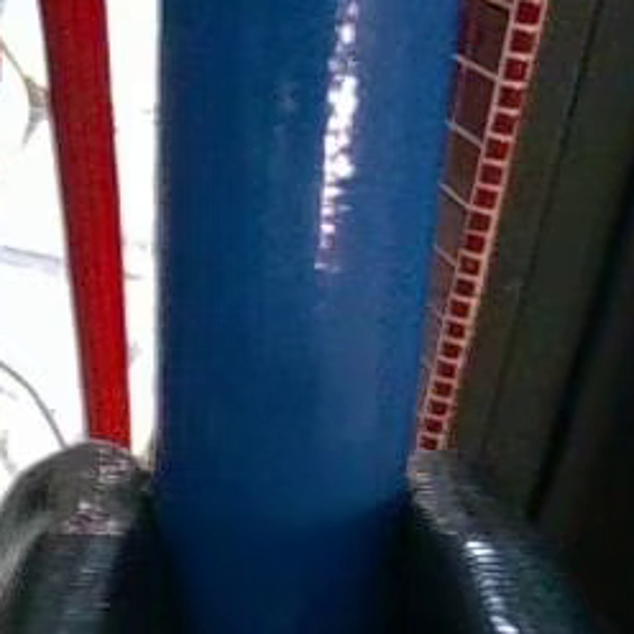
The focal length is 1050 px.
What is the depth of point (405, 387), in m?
0.08
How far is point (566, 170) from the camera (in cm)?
78.7
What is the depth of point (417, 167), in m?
0.07
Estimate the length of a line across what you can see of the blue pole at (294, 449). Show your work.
Real size ≈ 1.9 cm
Edges: (160, 447), (408, 451)
Apparent size = sqrt((408 - 160)^2 + (451 - 447)^2) = 248 px
